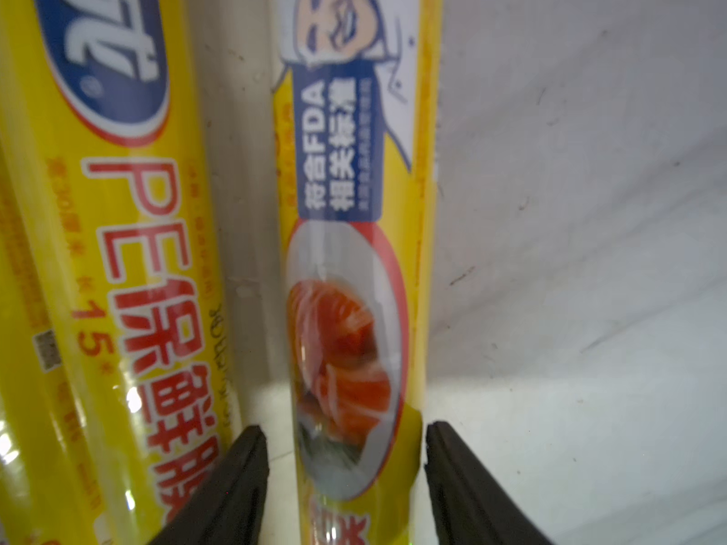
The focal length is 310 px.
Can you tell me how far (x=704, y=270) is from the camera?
0.111 meters

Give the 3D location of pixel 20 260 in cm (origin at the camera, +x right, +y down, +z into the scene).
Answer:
(-7.7, -0.2, 6.4)

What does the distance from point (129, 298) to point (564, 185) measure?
12.5cm

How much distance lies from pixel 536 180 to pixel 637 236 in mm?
40

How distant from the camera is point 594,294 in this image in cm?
11.2

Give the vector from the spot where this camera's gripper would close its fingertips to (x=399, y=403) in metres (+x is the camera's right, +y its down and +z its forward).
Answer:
(0.014, -0.019, -0.019)

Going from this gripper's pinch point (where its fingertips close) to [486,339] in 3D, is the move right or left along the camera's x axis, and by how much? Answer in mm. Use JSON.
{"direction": "right", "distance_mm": 50}

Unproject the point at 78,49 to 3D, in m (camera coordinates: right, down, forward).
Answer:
(-0.052, -0.038, 0.052)

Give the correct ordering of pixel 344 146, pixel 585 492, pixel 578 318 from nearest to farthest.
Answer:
1. pixel 344 146
2. pixel 578 318
3. pixel 585 492

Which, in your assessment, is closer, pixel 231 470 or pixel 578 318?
pixel 231 470

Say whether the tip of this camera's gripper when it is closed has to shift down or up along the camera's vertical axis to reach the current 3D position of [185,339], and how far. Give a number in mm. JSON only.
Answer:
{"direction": "up", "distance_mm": 34}

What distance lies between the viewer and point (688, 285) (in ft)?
0.369

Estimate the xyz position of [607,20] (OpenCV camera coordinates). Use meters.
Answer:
(0.069, -0.066, 0.090)

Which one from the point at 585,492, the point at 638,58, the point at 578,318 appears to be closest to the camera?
the point at 638,58

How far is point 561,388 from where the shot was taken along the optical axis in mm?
122

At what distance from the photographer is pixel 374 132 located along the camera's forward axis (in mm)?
60

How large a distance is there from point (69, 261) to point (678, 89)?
166 millimetres

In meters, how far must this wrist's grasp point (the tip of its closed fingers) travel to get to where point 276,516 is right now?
0.072

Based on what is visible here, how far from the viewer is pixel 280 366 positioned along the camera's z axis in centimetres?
11.5

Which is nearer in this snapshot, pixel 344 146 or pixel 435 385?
pixel 344 146

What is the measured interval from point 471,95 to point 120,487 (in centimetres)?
13.8

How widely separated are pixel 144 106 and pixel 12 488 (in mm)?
94

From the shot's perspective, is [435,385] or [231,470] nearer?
[231,470]

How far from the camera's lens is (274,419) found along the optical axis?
0.121 meters

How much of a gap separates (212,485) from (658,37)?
160 millimetres

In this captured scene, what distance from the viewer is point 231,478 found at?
0.067 m

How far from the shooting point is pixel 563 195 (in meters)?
0.102
